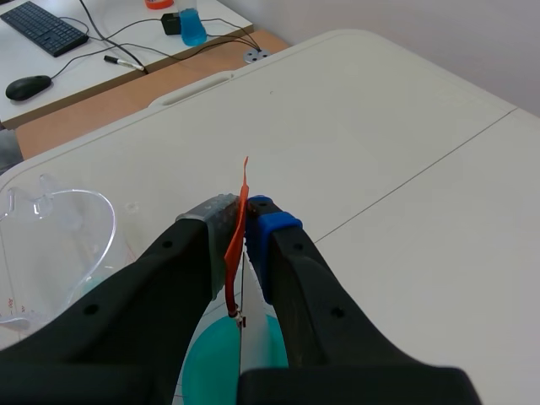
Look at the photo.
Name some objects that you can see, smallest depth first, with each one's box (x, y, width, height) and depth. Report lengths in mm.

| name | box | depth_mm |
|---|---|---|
| clear plastic measuring cup | [0, 175, 134, 159] | 298 |
| black computer mouse | [5, 75, 47, 26] | 779 |
| flask with blue liquid | [176, 0, 31, 46] | 880 |
| black power adapter | [161, 13, 20, 22] | 908 |
| black keyboard | [0, 2, 89, 55] | 931 |

